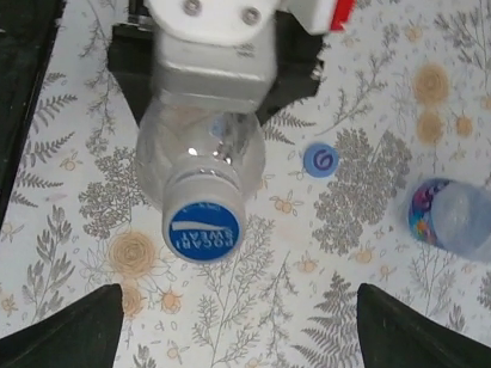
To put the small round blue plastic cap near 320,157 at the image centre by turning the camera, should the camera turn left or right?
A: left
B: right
B
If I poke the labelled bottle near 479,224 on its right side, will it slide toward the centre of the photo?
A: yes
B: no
A
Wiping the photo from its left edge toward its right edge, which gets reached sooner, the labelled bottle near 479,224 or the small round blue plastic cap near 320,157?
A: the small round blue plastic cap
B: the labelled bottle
A
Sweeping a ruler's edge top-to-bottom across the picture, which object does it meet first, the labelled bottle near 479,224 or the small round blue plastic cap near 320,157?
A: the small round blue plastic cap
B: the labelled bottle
A
